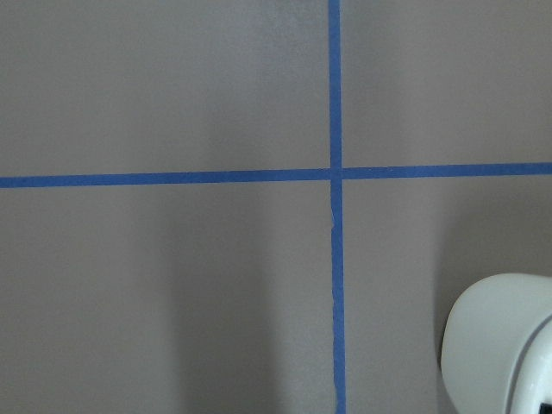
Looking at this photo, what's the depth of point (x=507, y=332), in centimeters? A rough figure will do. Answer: 23cm
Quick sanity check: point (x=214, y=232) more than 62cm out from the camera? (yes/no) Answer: no
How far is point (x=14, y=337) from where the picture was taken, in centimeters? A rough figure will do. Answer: 36cm
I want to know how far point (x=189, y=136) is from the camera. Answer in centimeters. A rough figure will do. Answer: 35cm
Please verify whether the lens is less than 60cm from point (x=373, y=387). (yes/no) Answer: yes
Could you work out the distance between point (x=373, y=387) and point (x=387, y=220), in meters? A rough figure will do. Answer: 0.14m
